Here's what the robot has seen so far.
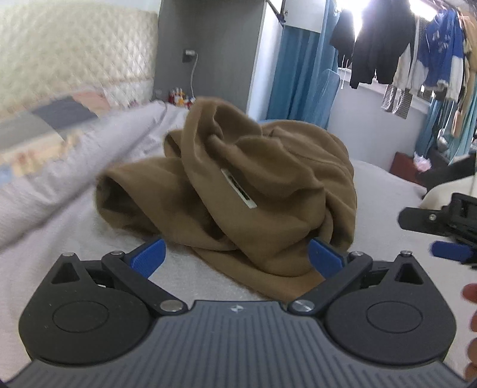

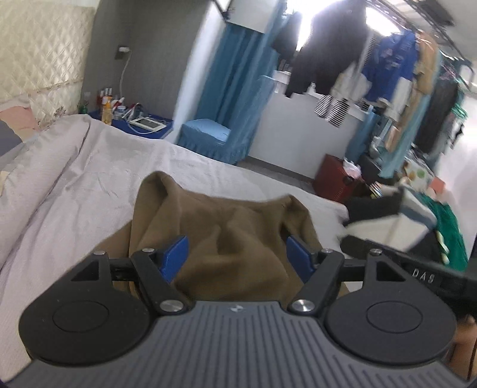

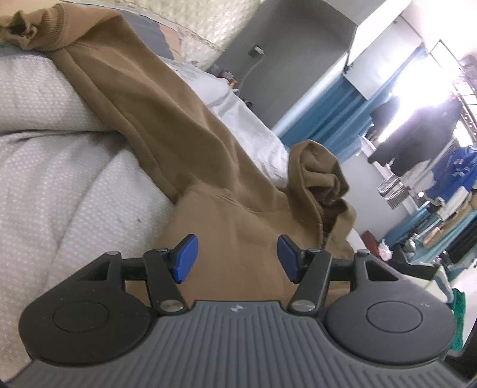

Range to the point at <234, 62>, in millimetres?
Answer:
1226 mm
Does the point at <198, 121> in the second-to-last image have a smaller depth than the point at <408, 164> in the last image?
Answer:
nope
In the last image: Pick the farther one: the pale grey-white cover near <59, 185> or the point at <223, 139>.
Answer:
the point at <223, 139>
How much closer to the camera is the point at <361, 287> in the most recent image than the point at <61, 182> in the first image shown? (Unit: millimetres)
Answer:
229 mm
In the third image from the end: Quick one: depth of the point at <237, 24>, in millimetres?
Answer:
1107 mm
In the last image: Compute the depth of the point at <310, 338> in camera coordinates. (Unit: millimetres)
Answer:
47 mm
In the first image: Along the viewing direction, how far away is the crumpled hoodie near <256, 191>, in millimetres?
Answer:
292 mm
